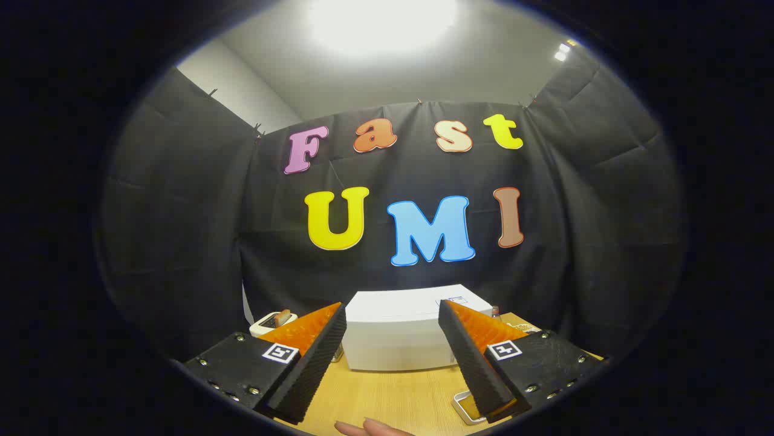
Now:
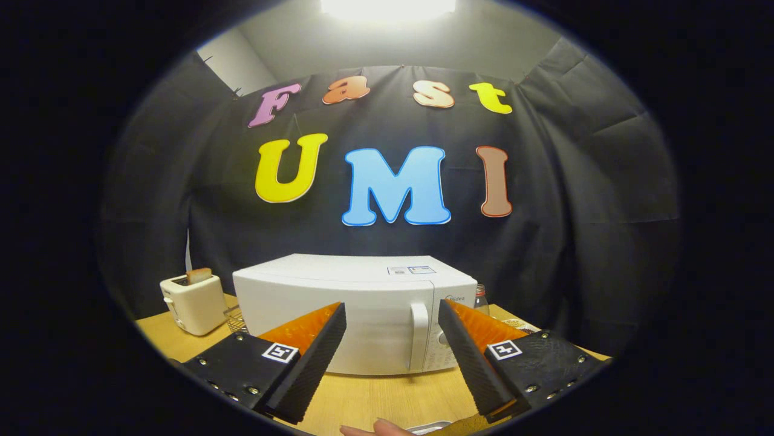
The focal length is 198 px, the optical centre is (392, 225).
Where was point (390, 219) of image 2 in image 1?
[429, 259]
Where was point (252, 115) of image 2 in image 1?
[285, 160]
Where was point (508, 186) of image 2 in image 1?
[520, 219]
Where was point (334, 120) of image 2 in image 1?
[370, 172]
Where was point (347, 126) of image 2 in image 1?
[383, 178]
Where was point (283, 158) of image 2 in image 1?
[331, 210]
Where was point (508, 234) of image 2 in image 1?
[520, 259]
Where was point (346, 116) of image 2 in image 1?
[380, 167]
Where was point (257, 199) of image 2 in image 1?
[313, 247]
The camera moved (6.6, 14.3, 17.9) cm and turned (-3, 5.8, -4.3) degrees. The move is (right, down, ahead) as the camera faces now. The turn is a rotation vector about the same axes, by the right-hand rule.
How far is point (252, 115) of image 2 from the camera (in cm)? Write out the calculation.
Same point in image 1: (285, 160)
Lens distortion: too large to triangulate
Estimated depth ≈ 66.2 cm
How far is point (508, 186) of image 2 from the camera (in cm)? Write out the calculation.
Same point in image 1: (520, 219)
Lens distortion: too large to triangulate
Estimated depth ≈ 64.4 cm
